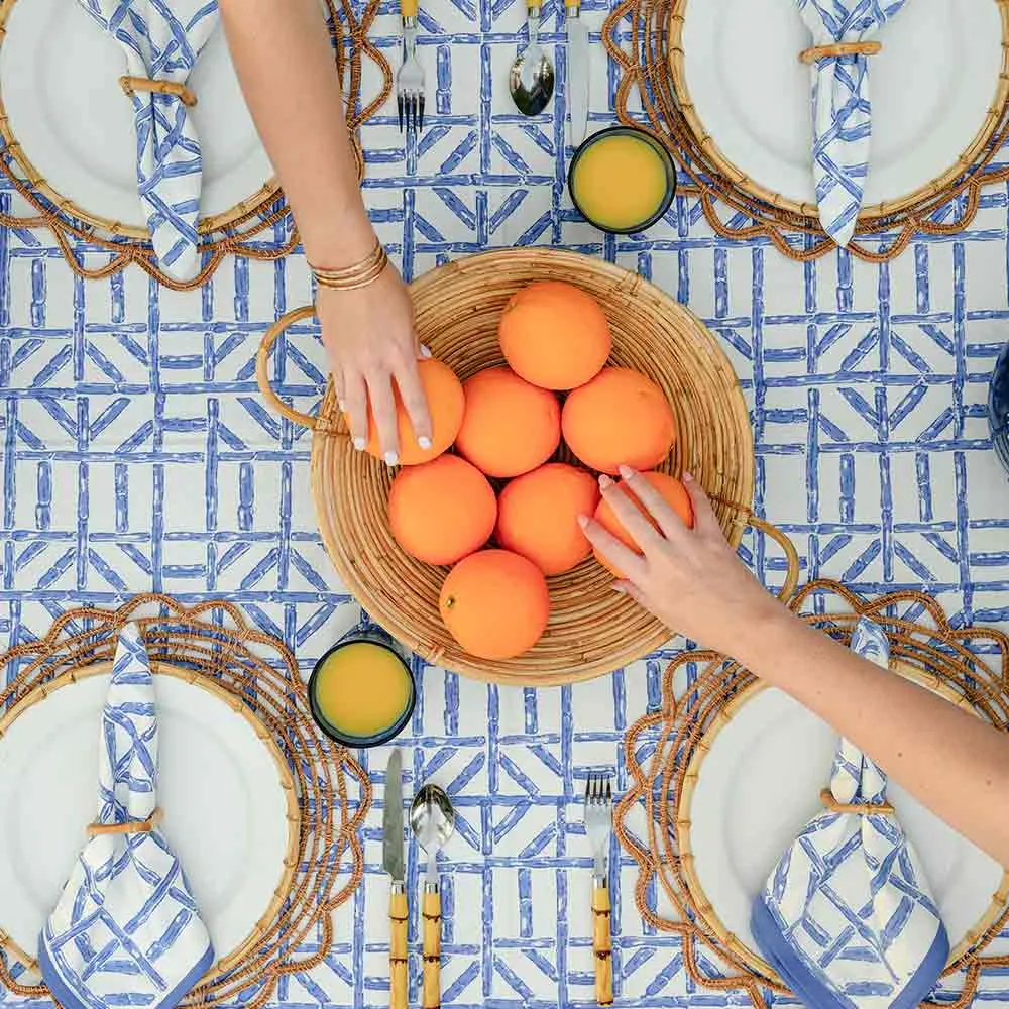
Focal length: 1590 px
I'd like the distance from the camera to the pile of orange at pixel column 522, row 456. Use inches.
~45.6 in
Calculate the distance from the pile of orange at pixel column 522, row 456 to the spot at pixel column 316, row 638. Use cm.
~26.3 cm
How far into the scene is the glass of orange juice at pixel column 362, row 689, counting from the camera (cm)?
~122.4 cm
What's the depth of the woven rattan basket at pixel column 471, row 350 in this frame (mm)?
~1245 mm
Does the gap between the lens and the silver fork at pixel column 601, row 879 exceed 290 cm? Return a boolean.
false
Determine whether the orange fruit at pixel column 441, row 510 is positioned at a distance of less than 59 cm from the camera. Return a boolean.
false
